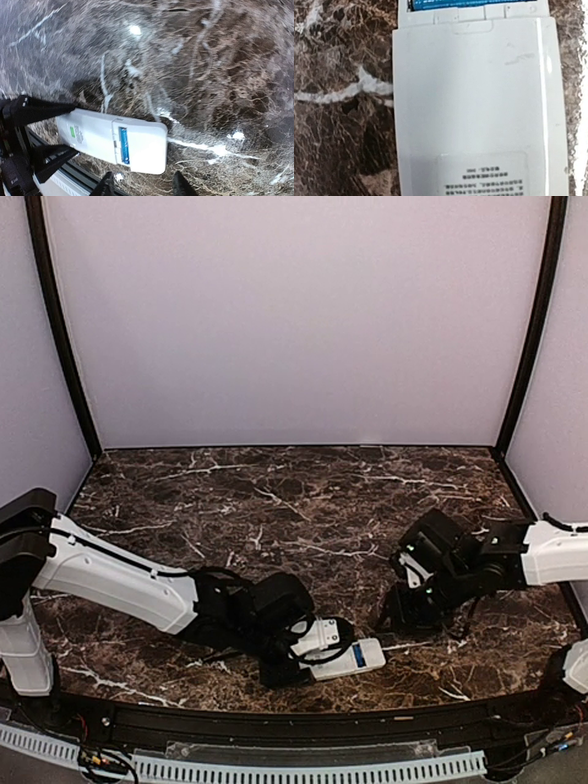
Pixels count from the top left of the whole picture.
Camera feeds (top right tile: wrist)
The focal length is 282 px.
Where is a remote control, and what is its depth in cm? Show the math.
Position in the image: (476, 112)
Edges: (394, 91), (562, 82)
Size in the image = sqrt((562 - 394)^2 + (91 - 82)^2) = 168 px
True size: about 5.3 cm
Depth = focal length * true size / size in the image = 282 * 5.3 / 168 = 8.9 cm
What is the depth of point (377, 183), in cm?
10.0
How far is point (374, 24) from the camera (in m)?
0.108
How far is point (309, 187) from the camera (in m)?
0.101
